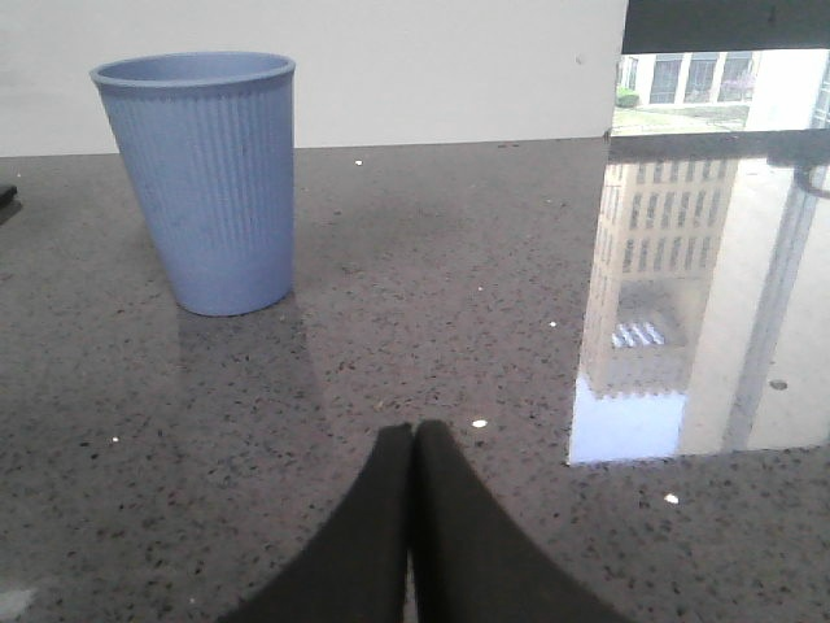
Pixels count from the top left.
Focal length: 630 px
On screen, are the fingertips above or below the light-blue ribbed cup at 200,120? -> below
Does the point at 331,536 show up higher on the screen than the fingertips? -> no
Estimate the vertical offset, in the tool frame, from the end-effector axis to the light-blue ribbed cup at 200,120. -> 4.9 centimetres up
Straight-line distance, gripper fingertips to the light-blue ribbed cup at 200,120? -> 18.2 centimetres
